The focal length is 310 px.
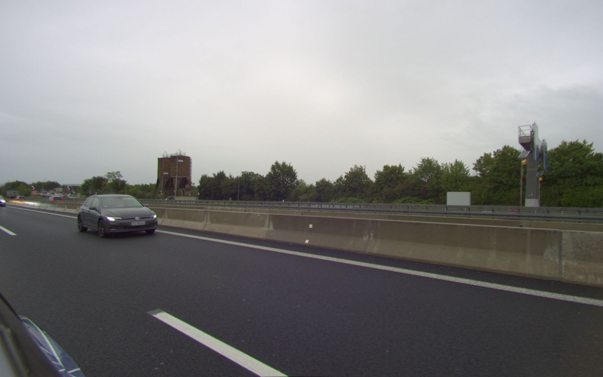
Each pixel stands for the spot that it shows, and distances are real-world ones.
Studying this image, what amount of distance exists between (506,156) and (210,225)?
6049 cm

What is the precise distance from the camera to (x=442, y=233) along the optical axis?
20.9 ft

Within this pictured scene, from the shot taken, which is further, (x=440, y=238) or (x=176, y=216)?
(x=176, y=216)

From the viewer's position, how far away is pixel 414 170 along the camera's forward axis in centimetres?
7154

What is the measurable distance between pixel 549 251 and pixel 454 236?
147cm

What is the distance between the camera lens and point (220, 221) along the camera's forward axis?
37.6 feet

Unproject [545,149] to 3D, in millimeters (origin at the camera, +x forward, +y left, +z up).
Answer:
(35803, -28351, 4204)

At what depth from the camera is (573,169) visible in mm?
46606

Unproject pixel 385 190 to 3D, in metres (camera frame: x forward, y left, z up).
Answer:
(77.92, -22.02, -0.81)

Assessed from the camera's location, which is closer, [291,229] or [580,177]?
[291,229]

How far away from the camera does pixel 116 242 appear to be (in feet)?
35.7

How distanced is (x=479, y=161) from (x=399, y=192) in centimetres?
1884

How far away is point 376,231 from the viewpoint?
7360mm

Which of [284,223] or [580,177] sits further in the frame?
[580,177]

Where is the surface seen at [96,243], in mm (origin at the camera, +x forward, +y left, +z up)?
(9516, 6072, -1656)

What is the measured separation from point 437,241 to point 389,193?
7360 cm

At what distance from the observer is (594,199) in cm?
4367

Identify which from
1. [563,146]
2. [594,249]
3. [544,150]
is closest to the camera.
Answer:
[594,249]

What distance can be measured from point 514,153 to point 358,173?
27.6 metres

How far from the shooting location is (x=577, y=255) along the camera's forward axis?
5.00m

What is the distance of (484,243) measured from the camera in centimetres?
588

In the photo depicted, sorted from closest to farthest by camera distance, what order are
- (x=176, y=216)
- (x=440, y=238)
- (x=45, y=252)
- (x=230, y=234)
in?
1. (x=440, y=238)
2. (x=45, y=252)
3. (x=230, y=234)
4. (x=176, y=216)

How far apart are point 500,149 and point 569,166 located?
12.5 meters
